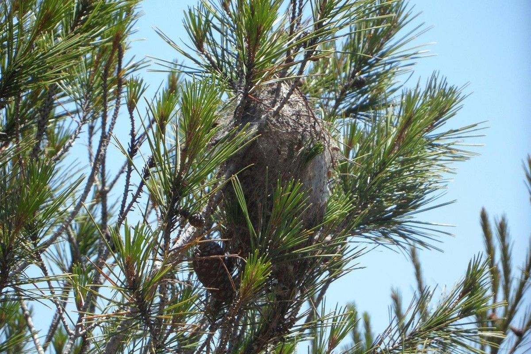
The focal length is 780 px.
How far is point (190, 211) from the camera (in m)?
0.803
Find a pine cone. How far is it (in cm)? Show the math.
Location: (213, 271)
Edge pixels: (201, 243), (226, 301)
Span in pixels = √((226 − 201)² + (301 − 243)²) = 63 px
Physical span ≈ 7.3 cm
Depth = focal length × physical span ÷ span in pixels = 780 × 7.3 ÷ 63 = 90.4 cm
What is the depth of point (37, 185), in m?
0.858
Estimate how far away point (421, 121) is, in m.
1.098
